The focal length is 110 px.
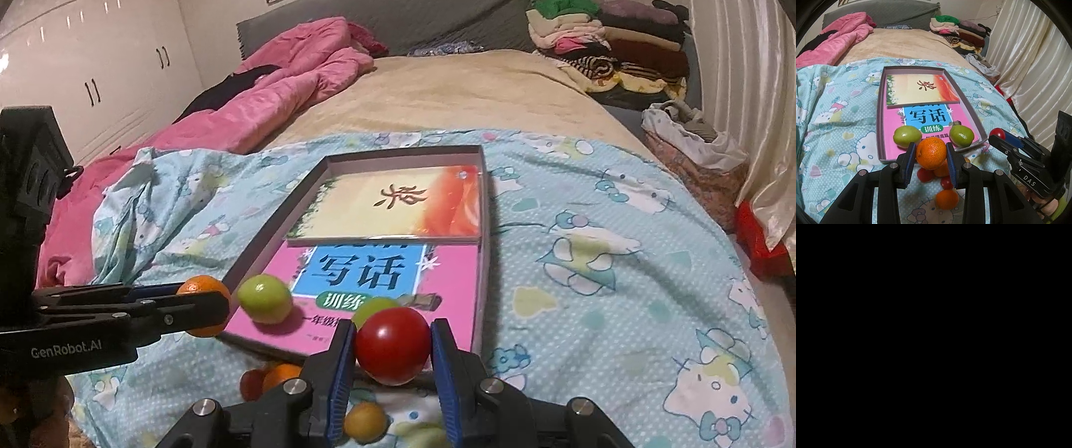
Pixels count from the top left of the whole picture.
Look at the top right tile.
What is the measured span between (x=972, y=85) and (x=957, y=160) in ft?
1.293

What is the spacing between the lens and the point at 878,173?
2.74 inches

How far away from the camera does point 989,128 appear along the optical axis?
10.94 inches

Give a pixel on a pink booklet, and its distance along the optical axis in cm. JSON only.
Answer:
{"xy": [892, 121], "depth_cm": 22.2}

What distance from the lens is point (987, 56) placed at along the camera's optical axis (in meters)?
1.390

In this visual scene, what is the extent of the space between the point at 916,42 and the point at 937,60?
361 millimetres

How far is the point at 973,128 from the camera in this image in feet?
0.840

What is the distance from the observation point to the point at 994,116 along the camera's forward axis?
0.325 metres

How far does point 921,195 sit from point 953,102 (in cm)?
24.8

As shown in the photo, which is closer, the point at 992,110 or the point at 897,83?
the point at 897,83

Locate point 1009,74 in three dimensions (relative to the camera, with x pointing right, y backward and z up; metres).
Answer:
(1.059, -1.070, 0.593)

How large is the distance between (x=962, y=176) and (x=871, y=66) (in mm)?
436

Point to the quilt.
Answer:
(835, 121)

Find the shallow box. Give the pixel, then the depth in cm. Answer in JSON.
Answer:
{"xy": [878, 124], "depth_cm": 19.0}

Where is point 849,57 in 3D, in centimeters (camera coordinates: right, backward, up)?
(-43.7, -36.7, 32.3)

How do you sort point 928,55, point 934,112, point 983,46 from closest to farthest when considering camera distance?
point 934,112 → point 928,55 → point 983,46

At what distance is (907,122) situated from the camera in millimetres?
229

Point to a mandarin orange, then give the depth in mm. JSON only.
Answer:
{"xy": [930, 154], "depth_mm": 101}

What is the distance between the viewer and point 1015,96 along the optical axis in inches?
44.14

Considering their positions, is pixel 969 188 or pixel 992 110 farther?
pixel 992 110

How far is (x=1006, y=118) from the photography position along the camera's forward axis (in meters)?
0.337
